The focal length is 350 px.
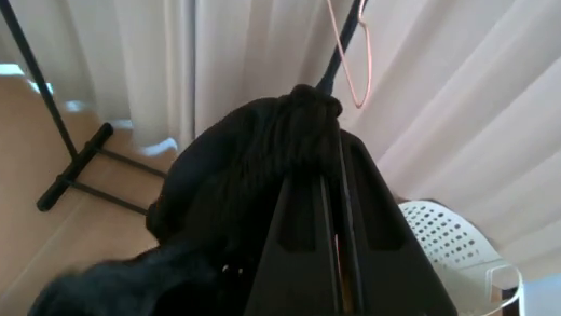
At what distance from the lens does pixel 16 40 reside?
89.0cm

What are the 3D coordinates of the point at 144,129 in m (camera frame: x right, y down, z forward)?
(-0.516, -0.108, 1.367)

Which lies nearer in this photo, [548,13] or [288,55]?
[548,13]

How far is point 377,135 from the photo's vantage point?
1007 mm

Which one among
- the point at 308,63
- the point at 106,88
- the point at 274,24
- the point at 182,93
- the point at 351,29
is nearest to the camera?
the point at 351,29

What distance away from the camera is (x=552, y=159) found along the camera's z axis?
0.831 metres

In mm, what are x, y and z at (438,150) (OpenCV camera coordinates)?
(450, -22, 969)

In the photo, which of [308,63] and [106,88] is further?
[106,88]

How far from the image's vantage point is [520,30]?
627 millimetres

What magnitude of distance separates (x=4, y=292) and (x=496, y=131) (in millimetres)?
1479

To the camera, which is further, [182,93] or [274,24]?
[182,93]

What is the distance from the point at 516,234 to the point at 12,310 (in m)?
1.595

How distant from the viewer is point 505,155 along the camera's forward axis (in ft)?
2.899

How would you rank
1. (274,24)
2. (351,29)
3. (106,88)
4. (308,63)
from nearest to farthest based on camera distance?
(351,29) < (274,24) < (308,63) < (106,88)

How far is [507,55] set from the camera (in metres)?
0.677

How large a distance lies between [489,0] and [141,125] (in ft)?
3.844

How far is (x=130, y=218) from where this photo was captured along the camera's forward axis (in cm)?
130.7

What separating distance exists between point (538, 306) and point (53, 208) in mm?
1768

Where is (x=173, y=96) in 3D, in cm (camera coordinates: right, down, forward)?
(-37.0, -21.5, 124.1)

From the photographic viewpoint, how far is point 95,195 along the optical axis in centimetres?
132.9

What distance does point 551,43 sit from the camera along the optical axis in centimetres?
62.0

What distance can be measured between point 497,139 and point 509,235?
47.3 centimetres

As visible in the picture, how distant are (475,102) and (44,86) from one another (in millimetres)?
1169
